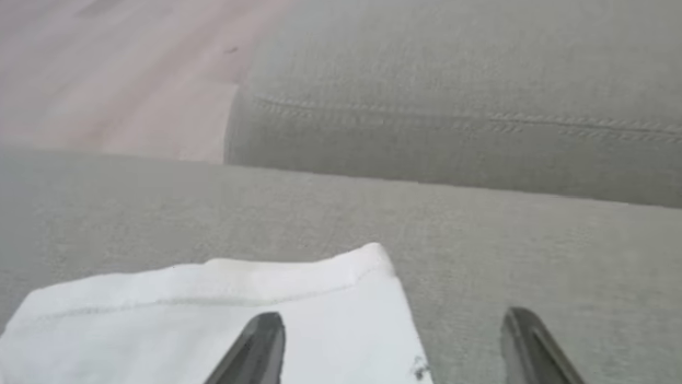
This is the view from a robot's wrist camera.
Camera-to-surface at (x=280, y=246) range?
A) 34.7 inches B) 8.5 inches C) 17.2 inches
B) 8.5 inches
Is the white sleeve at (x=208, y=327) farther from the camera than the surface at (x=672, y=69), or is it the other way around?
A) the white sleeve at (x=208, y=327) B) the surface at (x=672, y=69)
B) the surface at (x=672, y=69)
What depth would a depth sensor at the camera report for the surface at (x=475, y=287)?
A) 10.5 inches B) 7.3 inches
B) 7.3 inches
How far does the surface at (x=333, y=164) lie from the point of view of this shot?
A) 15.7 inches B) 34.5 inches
A) 15.7 inches
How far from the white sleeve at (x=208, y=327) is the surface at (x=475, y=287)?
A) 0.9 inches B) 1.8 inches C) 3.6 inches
C) 3.6 inches
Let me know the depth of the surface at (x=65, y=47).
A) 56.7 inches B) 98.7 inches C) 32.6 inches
A) 56.7 inches
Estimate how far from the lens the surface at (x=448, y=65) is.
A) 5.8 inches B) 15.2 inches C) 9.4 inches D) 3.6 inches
B) 15.2 inches
